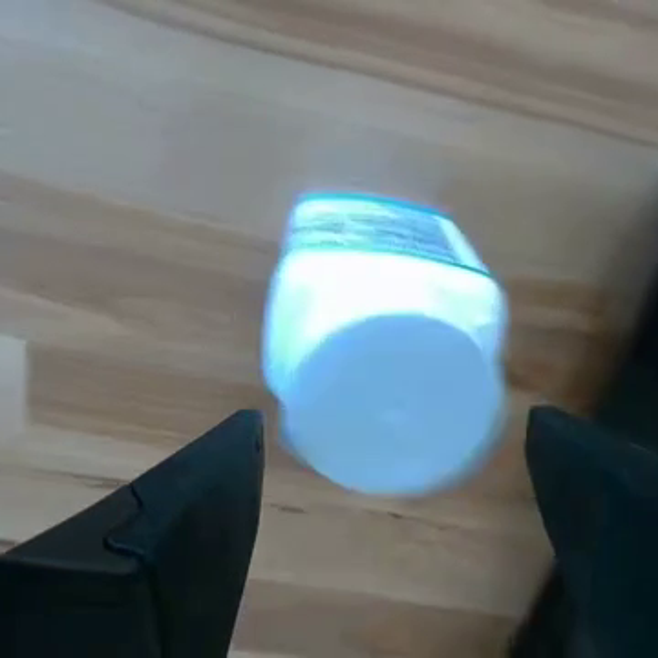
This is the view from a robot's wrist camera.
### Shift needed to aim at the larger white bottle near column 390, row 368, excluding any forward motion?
Left 3 mm; up 14 mm.

